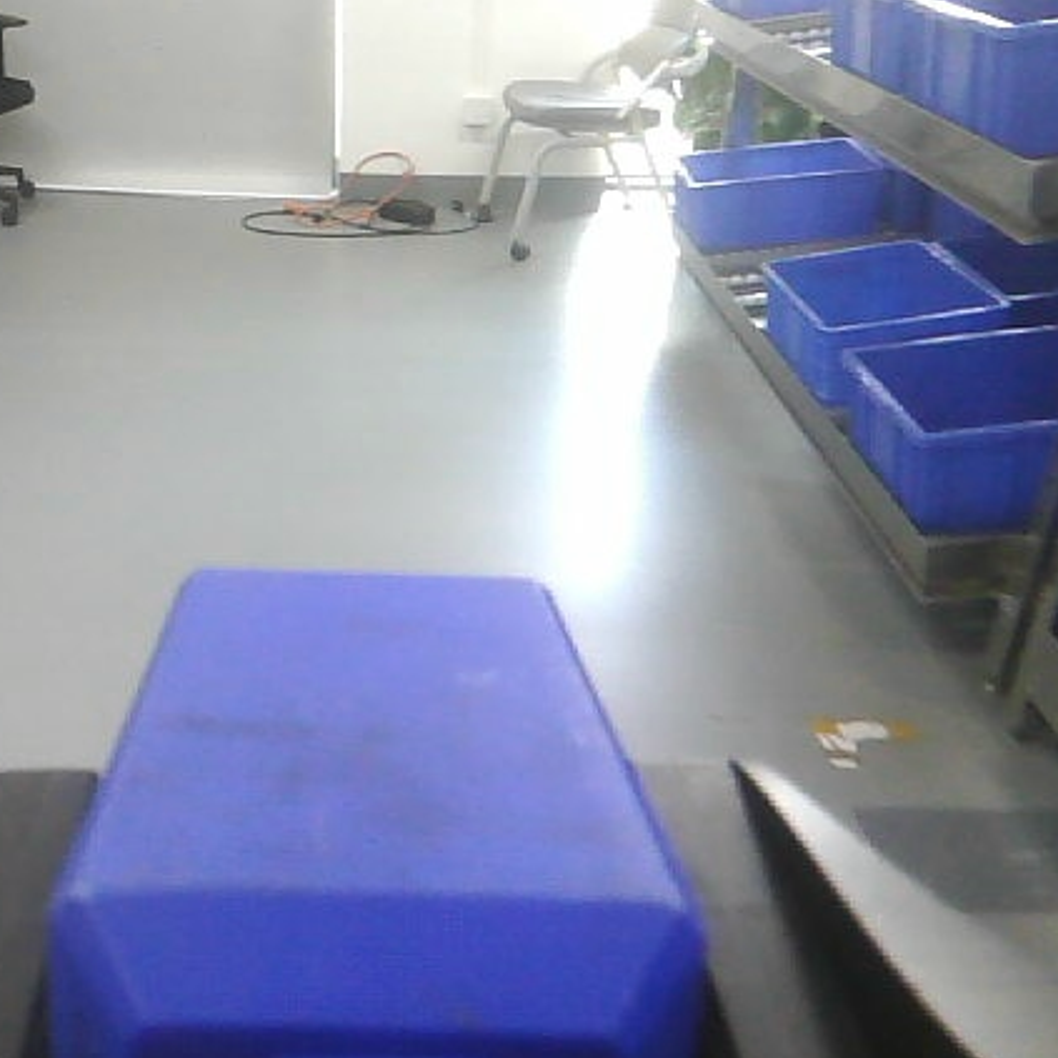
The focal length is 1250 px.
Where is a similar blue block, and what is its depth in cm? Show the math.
Location: (376, 909)
Endpoints: (68, 861), (676, 861)
Size in pixels = 676 - 68 = 608 px
Actual size: about 3.9 cm
Depth = focal length * actual size / size in pixels = 1250 * 3.9 / 608 = 8.0 cm
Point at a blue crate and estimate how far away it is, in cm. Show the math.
Location: (894, 291)
Endpoints: (779, 347), (954, 260)
Size in pixels = sqrt((954 - 779)^2 + (347 - 260)^2) = 195 px
Actual size: about 34.8 cm
Depth = focal length * actual size / size in pixels = 1250 * 34.8 / 195 = 223.1 cm
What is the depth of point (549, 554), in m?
2.12
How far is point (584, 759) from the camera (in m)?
0.09
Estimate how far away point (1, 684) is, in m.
1.78
